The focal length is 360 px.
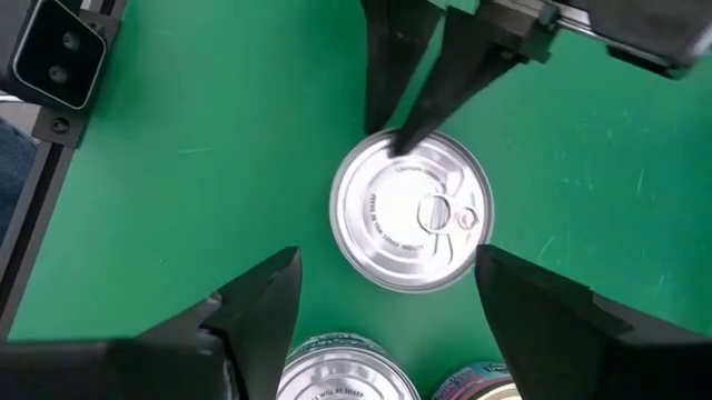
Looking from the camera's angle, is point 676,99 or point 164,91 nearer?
point 164,91

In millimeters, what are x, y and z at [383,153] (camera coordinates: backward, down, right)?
(-193, -24, 15)

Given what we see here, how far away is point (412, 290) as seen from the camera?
0.188m

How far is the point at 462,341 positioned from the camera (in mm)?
219

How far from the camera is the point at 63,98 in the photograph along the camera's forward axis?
0.177 m

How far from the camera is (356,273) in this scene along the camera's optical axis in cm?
21.6

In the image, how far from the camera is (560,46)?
0.794 feet

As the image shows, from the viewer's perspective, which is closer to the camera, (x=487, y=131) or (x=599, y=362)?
(x=599, y=362)

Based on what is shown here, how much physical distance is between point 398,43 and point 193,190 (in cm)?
14.0

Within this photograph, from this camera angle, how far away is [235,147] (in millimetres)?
215

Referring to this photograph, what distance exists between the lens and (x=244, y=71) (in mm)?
220

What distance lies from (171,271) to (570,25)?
225 mm

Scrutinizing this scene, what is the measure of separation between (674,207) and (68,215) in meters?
0.377

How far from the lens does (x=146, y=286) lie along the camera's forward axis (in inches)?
8.05

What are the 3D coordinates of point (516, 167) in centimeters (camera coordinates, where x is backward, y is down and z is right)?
(-23.1, -2.1, 10.4)

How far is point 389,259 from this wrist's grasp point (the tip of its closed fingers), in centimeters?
8.0

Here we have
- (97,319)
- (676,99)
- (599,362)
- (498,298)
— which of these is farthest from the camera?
(676,99)

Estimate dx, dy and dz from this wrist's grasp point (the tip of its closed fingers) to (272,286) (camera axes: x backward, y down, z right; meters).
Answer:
(0.032, 0.000, -0.028)

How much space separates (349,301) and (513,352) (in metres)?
0.134

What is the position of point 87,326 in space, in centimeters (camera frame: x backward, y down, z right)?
(-20.0, 7.0, -14.9)

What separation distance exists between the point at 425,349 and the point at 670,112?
0.756ft

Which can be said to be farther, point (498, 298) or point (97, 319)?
point (97, 319)

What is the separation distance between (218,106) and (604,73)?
0.833ft

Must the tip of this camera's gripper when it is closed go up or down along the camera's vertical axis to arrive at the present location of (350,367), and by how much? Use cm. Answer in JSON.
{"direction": "down", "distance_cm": 6.6}

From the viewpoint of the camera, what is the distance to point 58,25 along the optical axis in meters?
0.165

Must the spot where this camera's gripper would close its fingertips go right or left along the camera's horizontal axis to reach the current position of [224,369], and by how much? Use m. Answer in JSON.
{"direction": "left", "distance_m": 0.031}

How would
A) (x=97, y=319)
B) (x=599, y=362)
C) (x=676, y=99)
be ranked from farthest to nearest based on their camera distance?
(x=676, y=99)
(x=97, y=319)
(x=599, y=362)
